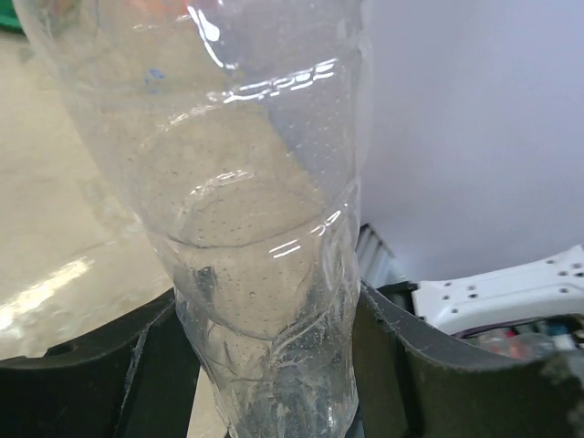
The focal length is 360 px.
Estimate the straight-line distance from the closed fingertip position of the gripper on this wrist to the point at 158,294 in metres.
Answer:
0.28

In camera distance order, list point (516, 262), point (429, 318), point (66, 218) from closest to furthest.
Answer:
point (66, 218) < point (429, 318) < point (516, 262)

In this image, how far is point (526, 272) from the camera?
0.38m

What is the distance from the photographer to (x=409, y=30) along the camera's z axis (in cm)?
55.7

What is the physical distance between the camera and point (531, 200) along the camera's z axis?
58.2 cm

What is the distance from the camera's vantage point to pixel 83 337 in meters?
0.08

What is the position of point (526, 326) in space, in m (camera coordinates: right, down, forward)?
(0.468, 0.213, 0.719)

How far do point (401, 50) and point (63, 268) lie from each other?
22.06 inches

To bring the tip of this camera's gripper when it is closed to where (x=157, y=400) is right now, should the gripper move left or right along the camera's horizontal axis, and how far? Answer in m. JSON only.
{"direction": "left", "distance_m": 0.026}

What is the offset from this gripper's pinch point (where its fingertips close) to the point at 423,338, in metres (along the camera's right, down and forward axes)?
(0.037, 0.002, -0.067)

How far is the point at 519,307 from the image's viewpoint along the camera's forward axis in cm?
36.8

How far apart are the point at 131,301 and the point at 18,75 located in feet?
0.89

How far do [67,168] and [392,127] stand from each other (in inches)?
19.86

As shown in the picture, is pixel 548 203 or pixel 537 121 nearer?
pixel 537 121

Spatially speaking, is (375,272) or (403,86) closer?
(403,86)

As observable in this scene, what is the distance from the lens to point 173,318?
9.8 centimetres

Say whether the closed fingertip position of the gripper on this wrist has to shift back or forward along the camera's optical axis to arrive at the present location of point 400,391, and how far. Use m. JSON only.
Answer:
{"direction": "back", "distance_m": 0.078}

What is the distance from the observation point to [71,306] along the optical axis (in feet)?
1.04

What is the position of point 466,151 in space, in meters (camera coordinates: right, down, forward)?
(0.288, -0.119, 0.603)

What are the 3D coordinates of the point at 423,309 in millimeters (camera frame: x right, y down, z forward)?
(148, 103, 417)

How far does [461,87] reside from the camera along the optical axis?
55.8cm

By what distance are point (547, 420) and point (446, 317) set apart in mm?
399

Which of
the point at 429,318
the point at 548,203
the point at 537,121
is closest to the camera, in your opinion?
the point at 429,318

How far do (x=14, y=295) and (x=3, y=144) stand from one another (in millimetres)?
149

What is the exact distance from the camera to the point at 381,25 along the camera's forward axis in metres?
0.57

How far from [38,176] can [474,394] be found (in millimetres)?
415

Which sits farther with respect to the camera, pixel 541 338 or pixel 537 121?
pixel 541 338
